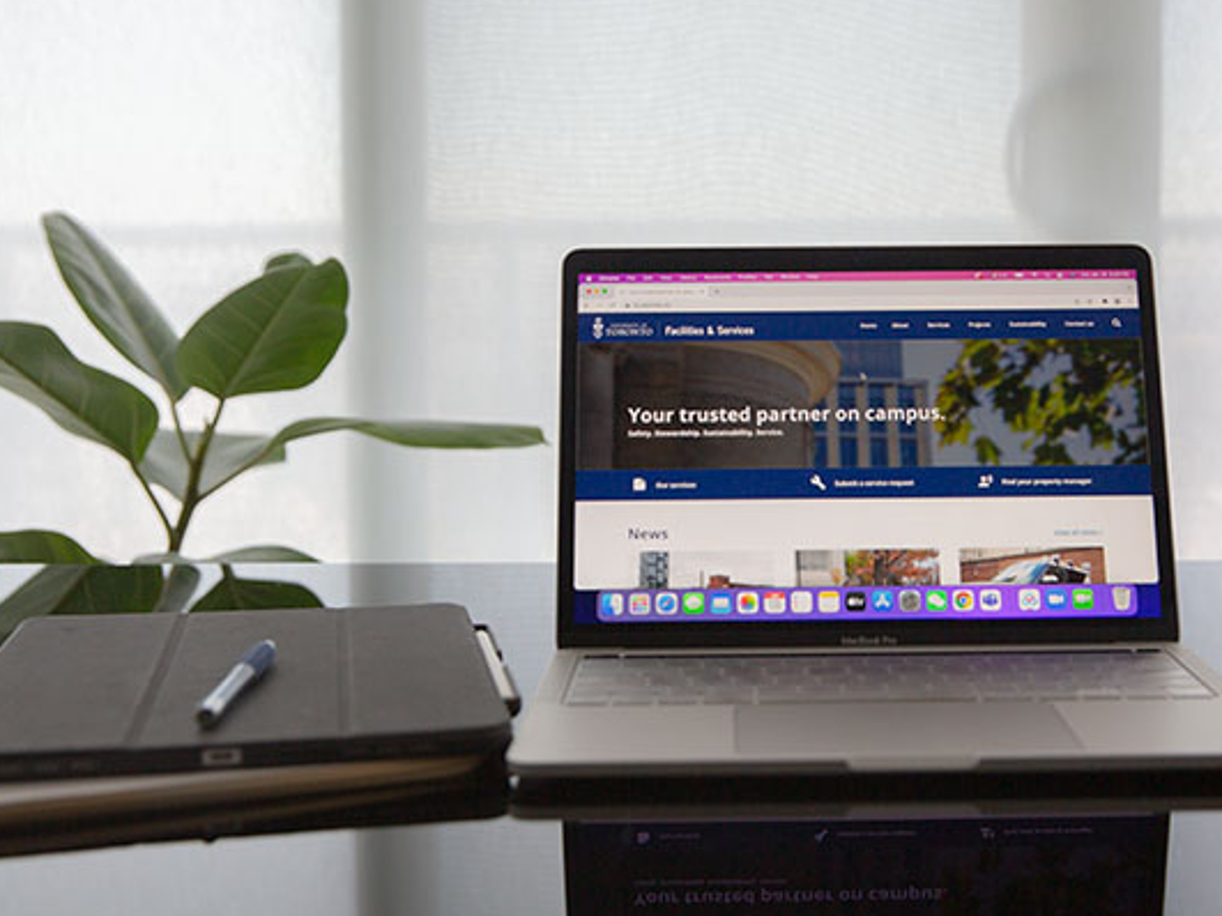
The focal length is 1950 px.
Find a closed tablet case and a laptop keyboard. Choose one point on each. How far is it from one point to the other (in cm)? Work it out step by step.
Closed tablet case: at (185, 659), depth: about 82.7 cm
Laptop keyboard: at (880, 677), depth: about 86.1 cm
Difference in the image plane: about 29.8 cm
Depth difference = 86.1 - 82.7 = 3.4 cm
Distance = sqrt(difference in the image plane^2 + depth difference^2) = sqrt(29.8^2 + 3.4^2) = 30.0 cm
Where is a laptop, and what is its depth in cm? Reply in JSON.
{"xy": [868, 523], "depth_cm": 94.2}
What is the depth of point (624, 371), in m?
0.964
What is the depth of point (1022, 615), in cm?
91.9
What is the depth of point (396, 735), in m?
0.742
